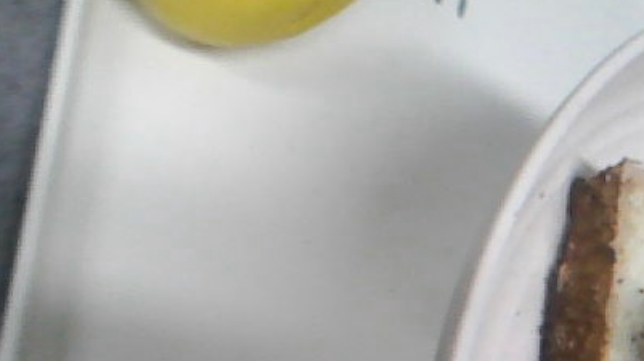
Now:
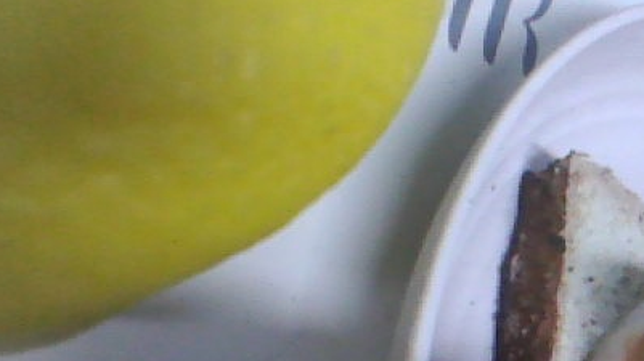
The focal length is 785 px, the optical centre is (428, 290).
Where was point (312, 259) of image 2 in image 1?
[322, 75]
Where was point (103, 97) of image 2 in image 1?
out of view
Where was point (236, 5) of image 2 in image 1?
out of view
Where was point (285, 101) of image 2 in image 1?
out of view
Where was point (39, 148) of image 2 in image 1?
out of view
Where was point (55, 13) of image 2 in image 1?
out of view
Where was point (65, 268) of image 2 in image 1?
out of view
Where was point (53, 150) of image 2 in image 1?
out of view
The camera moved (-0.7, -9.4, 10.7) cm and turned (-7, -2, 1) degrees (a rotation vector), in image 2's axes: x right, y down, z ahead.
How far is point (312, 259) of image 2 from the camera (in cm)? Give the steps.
Match in image 1: (322, 75)
Lens distortion: small
Corrected for the turn = (322, 75) rotated by (7, 2, -1) degrees = (341, -29)
Parallax in y = -29 - 259 = -288 px
Pixels from centre = -29 - 290 = -319 px
Depth = (focal length × move down - pixels from centre × move ahead) / parallax = (785 × (-9.4) - (-319) × 10.7) / (-288) = (-7379 - (-3413.3)) / (-288) = -3965.7 / (-288) = 13.8 cm
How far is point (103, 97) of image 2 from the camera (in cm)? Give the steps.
Match in image 1: out of view, so can't triangulate
Depth by eye ≈ 6.5 cm
